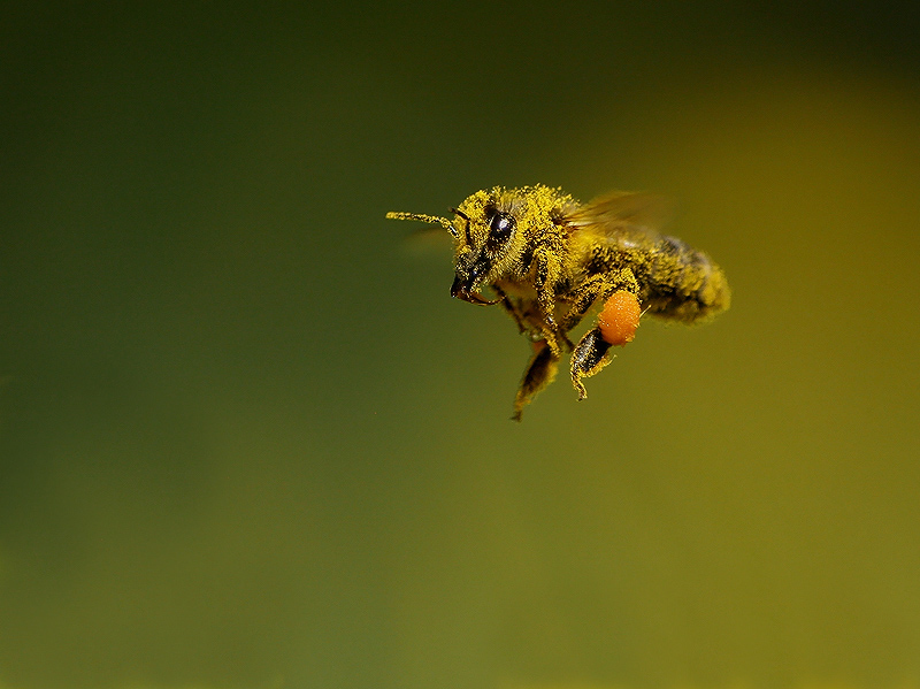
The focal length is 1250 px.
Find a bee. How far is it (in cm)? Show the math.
Position in the image: (576, 274)
Endpoints: (386, 215), (728, 301)
Size in the image = √((728 − 386)² + (301 − 215)²) = 353 px
Real size ≈ 1.5 cm
Distance from the camera = focal length × real size ÷ size in the image = 1250 × 1.5 ÷ 353 = 5.3 cm
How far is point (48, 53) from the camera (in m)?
0.07
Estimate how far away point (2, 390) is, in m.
0.07
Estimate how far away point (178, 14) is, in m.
0.08
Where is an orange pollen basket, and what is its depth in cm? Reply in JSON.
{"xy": [620, 319], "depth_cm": 5.2}
